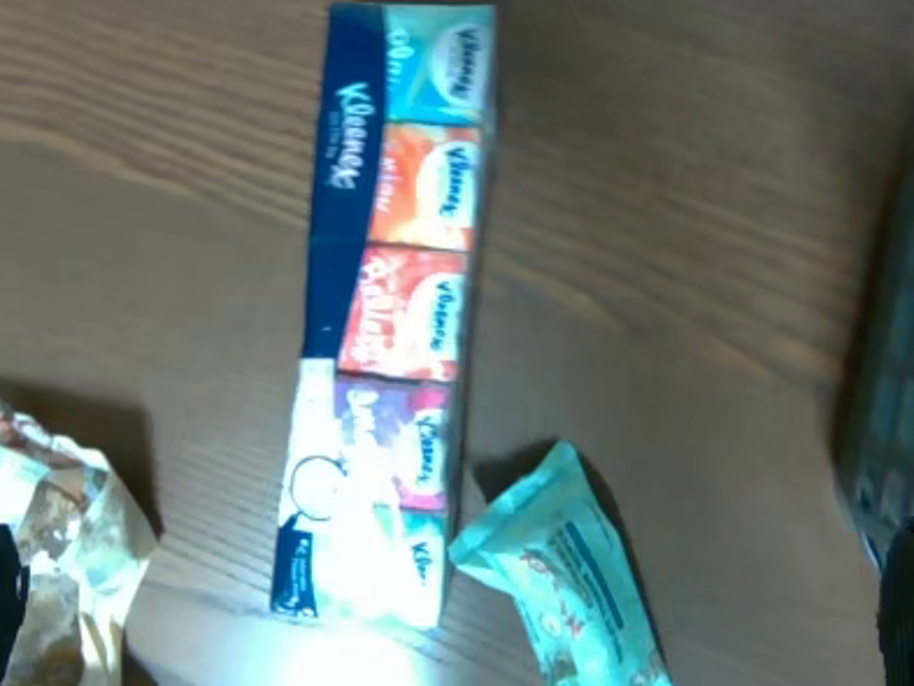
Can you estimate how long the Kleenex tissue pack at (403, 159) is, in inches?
10.3
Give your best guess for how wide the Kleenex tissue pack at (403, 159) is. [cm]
6.9
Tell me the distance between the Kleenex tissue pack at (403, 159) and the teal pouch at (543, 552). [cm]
17.6
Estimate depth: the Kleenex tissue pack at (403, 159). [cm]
32.1
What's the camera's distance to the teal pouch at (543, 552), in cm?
31.8
